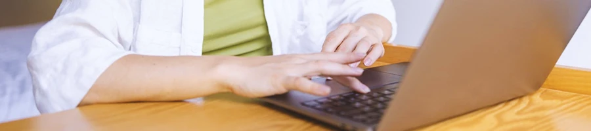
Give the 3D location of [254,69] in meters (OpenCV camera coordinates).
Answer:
(-0.04, 0.00, 0.54)

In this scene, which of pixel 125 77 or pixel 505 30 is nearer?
pixel 505 30

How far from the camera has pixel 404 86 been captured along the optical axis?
37 centimetres

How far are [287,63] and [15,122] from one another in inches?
10.3

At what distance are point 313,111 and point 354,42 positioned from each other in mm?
297

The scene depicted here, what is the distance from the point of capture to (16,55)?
127 centimetres

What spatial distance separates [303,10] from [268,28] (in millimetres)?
108

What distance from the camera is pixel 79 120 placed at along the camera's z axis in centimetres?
49

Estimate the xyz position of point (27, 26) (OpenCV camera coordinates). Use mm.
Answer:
(-837, -122, 1668)

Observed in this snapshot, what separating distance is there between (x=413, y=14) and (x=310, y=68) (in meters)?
1.07

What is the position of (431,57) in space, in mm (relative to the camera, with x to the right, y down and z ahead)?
(93, -5, 362)

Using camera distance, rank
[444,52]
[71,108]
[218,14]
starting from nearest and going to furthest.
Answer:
1. [444,52]
2. [71,108]
3. [218,14]

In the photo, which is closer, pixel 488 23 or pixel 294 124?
pixel 488 23

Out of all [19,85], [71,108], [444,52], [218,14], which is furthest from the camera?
[19,85]

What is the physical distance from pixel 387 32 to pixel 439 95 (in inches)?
21.7

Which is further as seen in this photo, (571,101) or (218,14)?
(218,14)

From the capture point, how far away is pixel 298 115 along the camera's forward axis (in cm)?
49

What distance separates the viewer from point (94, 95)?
0.56 meters

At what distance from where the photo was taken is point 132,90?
1.82ft

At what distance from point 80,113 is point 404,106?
317mm

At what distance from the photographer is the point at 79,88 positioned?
0.56 m

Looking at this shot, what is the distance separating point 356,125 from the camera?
0.41 meters

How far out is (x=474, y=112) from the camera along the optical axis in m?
0.51
